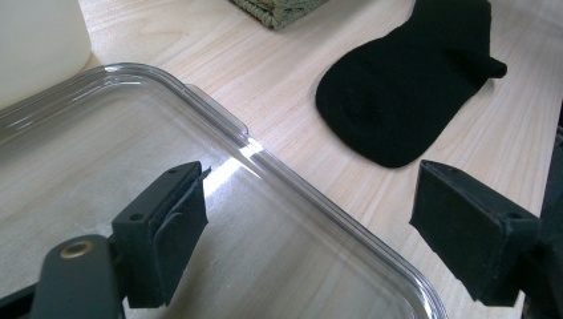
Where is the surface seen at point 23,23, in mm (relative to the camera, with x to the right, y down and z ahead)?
(-97, -51, 107)

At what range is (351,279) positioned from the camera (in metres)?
0.125

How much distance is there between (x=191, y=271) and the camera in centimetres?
11.2

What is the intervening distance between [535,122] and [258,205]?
22.7 centimetres

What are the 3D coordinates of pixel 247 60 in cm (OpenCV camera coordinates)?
(-2.0, -6.1, 17.8)

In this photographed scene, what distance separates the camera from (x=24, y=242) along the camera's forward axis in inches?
4.07

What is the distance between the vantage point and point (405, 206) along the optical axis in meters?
0.151

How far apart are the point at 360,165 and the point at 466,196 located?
88 millimetres

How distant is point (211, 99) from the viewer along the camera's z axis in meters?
0.155

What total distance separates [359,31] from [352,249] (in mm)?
170

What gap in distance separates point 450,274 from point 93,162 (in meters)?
0.172

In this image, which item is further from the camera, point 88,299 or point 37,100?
point 37,100

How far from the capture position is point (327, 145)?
15.9 centimetres

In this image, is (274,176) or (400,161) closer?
(274,176)

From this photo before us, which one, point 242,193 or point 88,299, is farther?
point 242,193

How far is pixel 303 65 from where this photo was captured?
0.615ft

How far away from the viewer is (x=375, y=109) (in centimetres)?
17.8

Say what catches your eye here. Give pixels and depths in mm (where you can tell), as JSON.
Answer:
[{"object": "clear tray", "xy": [319, 200]}, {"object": "black sock", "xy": [405, 100], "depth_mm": 190}]
